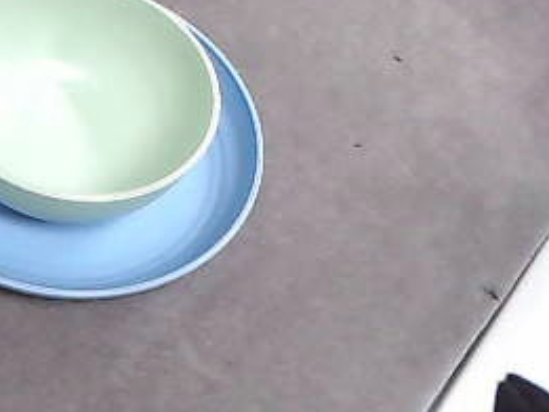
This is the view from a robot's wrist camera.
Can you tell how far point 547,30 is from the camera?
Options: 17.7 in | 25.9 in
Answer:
25.9 in
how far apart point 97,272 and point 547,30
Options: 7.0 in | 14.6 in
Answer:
14.6 in
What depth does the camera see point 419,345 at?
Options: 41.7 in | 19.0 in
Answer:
19.0 in
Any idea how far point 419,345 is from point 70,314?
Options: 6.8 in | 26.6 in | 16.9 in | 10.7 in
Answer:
6.8 in
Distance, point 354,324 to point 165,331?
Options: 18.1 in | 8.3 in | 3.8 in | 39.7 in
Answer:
3.8 in
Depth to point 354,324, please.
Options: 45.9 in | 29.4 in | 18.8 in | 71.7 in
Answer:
18.8 in
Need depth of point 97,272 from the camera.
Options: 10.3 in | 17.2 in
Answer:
17.2 in
